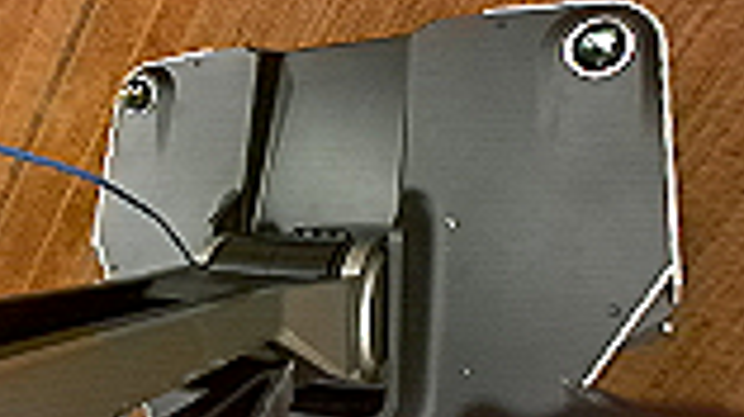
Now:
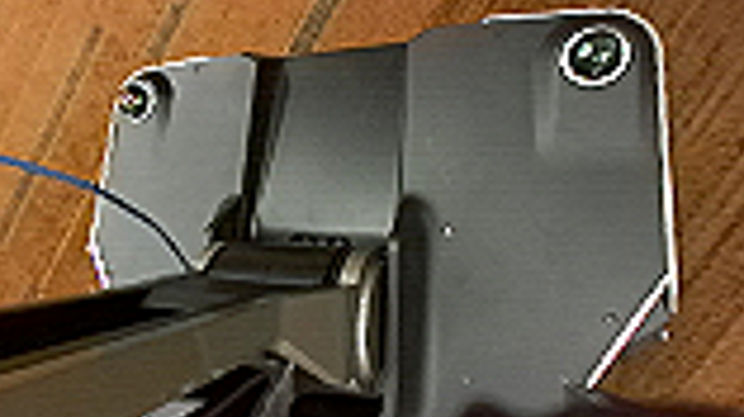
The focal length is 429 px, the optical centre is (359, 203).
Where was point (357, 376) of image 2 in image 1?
[361, 367]
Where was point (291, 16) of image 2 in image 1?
[292, 10]
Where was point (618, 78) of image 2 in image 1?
[623, 68]
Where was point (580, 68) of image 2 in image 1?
[584, 59]
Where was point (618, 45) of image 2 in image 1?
[622, 35]
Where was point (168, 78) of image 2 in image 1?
[168, 72]
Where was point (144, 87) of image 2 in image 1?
[145, 82]
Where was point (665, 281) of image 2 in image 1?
[668, 274]
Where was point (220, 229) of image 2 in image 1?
[221, 224]
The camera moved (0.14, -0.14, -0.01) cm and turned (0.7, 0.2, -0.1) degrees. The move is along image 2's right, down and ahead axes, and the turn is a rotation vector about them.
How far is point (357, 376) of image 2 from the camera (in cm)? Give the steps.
Same point in image 1: (361, 367)
Lens distortion: small
Corrected for the turn = (361, 367) rotated by (-0.7, -0.2, 0.1) degrees = (359, 373)
Shift in y = 373 - 376 = -3 px, too small to triangulate
Depth by eye ≈ 32.8 cm
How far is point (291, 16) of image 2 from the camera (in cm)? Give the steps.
Same point in image 1: (292, 10)
Lens distortion: small
Corrected for the turn = (292, 10) rotated by (-0.7, -0.2, 0.1) degrees = (291, 16)
Shift in x = 291 - 291 = 0 px, too small to triangulate
Depth by eye ≈ 79.5 cm
